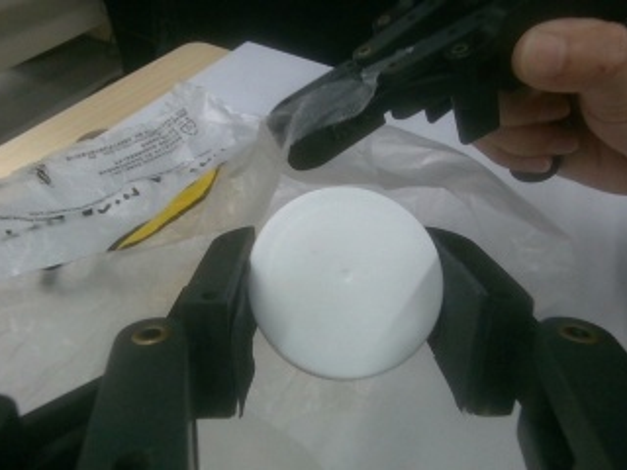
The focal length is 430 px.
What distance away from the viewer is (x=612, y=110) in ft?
0.55

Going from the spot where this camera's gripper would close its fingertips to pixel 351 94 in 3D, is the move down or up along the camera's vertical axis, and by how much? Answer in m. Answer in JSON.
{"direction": "up", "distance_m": 0.058}

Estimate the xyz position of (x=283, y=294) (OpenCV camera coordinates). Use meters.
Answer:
(-0.006, 0.011, 0.080)

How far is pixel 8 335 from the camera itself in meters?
0.26

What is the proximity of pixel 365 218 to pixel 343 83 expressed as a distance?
91 millimetres

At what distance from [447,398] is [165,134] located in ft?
1.09

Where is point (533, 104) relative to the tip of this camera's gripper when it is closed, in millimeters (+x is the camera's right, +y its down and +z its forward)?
(89, -63, 70)

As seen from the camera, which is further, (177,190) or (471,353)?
(177,190)

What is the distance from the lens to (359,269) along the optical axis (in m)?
0.08

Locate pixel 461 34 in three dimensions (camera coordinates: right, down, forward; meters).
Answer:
(0.051, -0.069, 0.147)

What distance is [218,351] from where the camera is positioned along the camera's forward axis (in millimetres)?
69

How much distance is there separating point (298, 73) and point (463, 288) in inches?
19.49

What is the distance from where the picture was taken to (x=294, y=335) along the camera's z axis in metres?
0.08

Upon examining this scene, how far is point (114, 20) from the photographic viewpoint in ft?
4.72

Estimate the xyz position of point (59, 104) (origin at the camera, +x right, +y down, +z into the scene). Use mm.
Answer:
(-1003, -515, 1634)

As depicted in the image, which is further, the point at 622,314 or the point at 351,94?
the point at 622,314

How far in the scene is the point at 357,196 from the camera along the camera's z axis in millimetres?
84

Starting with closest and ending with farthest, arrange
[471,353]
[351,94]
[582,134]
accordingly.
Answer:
[471,353]
[351,94]
[582,134]

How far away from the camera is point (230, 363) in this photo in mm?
69

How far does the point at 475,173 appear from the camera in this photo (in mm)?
392

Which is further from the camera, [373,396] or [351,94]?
[373,396]

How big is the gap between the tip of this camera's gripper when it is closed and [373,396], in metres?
0.18

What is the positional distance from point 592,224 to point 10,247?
18.27 inches

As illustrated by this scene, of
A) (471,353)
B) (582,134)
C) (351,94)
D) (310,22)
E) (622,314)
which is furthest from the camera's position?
(310,22)

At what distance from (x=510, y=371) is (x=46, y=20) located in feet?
5.94

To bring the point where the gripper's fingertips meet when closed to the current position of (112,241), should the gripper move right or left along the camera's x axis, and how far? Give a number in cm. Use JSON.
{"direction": "left", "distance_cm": 15.9}

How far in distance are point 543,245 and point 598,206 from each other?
8.9 cm
